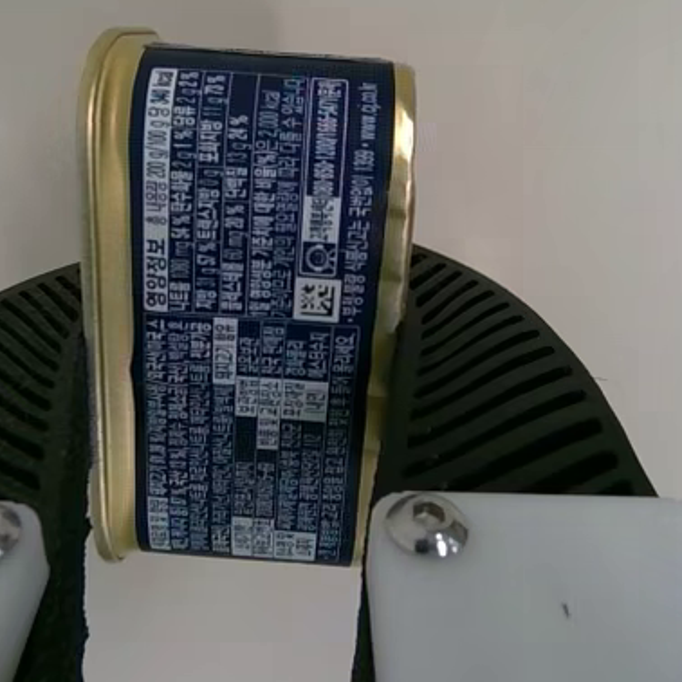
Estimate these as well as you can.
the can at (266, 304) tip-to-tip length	8.1cm
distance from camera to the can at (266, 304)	10.5cm
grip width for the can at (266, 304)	4.7cm
